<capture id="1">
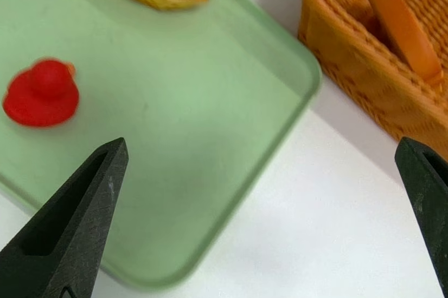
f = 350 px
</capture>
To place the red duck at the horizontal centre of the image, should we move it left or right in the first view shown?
right
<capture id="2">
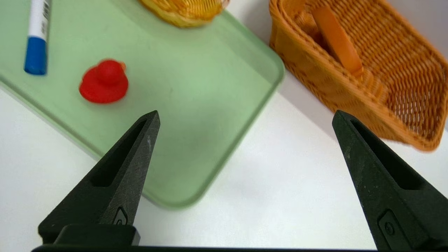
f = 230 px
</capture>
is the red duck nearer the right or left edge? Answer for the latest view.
left
